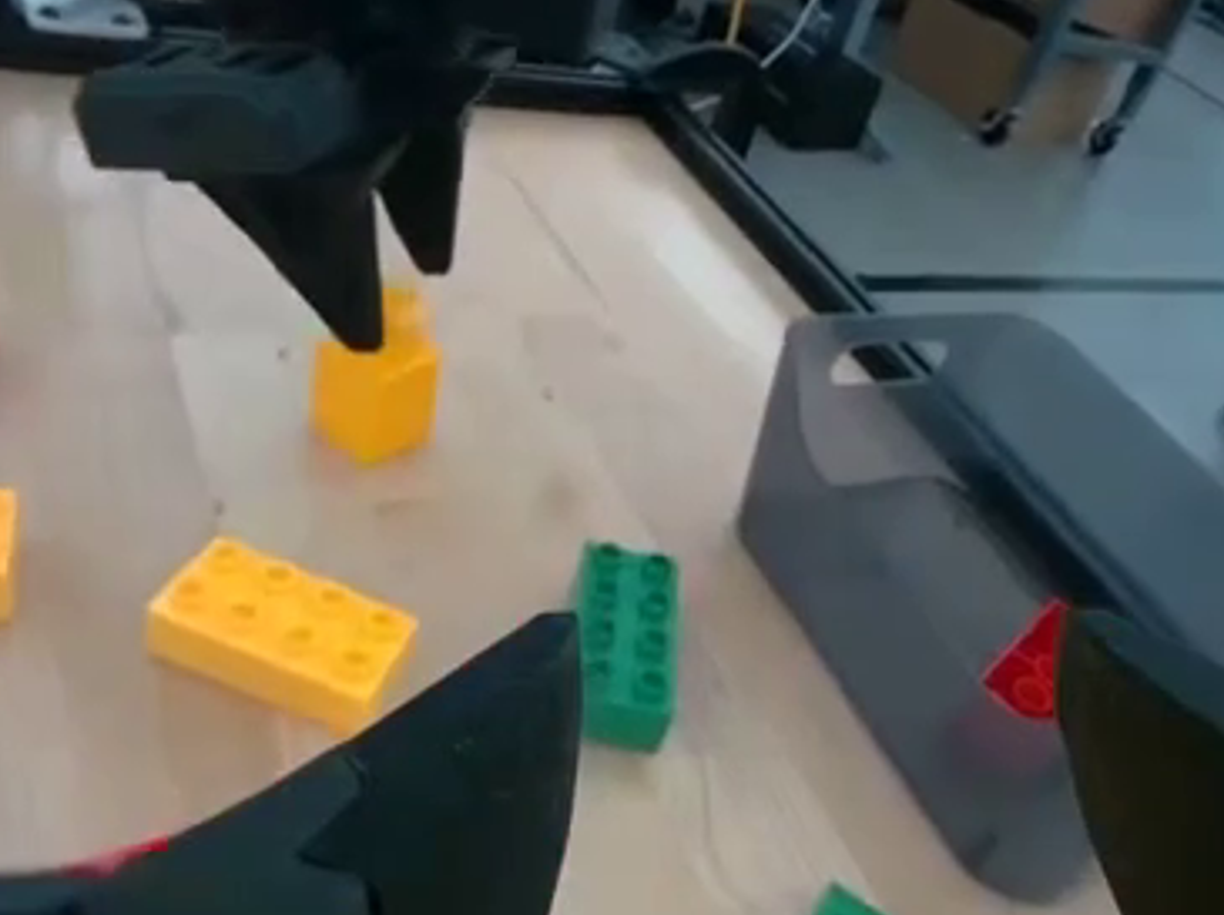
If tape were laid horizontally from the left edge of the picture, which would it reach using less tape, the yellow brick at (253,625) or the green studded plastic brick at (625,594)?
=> the yellow brick
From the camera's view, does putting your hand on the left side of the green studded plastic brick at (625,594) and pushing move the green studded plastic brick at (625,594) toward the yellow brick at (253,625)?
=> no
